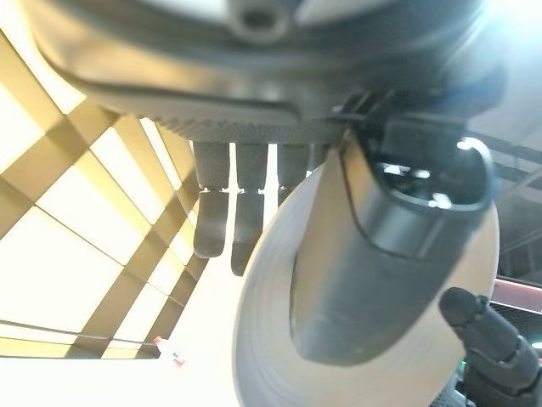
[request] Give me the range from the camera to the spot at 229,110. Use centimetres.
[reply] About 6.3 centimetres from the camera.
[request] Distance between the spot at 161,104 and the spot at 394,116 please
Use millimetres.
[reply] Looks like 53 millimetres.
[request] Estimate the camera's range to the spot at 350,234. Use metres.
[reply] Its depth is about 0.062 metres.
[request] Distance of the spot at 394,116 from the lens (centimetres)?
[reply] Close to 5.6 centimetres.
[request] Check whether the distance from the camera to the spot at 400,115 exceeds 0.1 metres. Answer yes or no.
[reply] No.
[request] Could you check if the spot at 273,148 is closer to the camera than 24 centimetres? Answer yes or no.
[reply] Yes.
